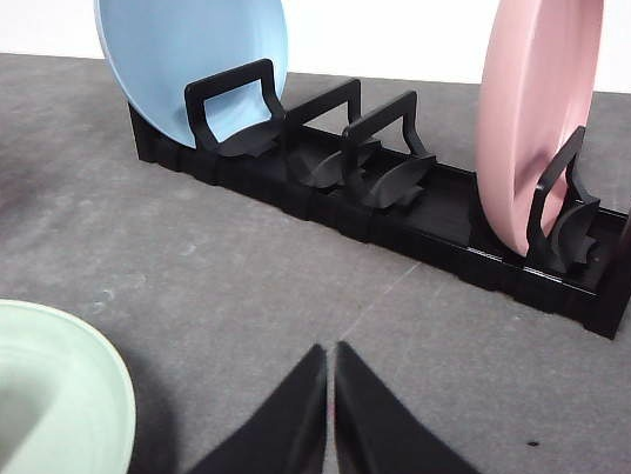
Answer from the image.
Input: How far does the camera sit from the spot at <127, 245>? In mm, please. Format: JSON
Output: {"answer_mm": 373}
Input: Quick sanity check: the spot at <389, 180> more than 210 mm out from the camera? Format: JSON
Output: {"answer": true}
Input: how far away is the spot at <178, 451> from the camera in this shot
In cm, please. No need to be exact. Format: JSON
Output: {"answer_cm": 24}
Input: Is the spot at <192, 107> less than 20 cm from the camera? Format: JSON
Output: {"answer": false}
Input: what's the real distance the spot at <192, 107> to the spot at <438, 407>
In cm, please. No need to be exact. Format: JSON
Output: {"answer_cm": 30}
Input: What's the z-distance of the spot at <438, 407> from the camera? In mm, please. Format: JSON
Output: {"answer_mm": 259}
